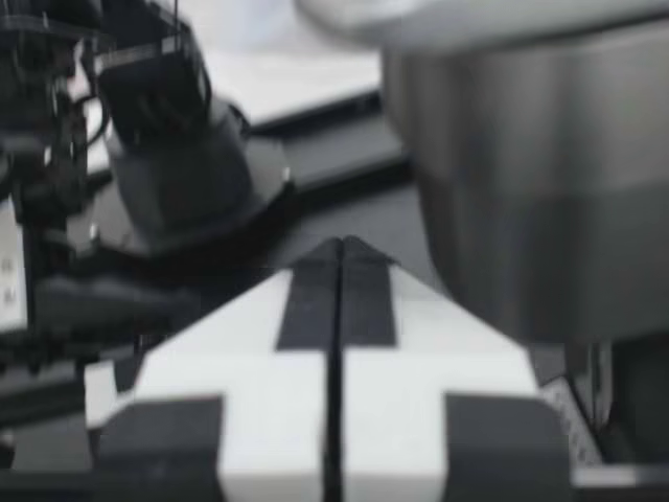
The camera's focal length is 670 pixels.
- depth to the spot at (549,328): 6.6 inches
- distance the spot at (241,252) to the spot at (528,231): 18.8 inches
- depth of the spot at (217,173): 23.8 inches
